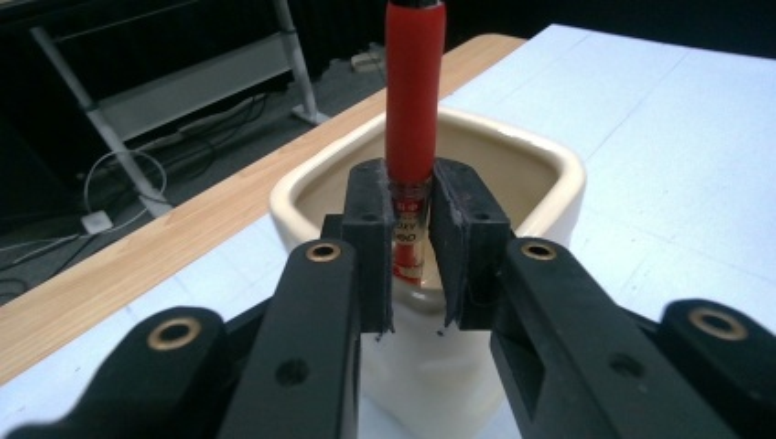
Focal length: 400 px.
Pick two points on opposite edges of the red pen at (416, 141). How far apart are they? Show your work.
True span ≈ 1.2 cm
Opposite edges: (385, 141), (434, 141)
Span in the image = 434 - 385 = 49 px
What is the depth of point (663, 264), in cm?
21.9
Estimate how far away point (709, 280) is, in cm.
20.8
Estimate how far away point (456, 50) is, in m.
0.508
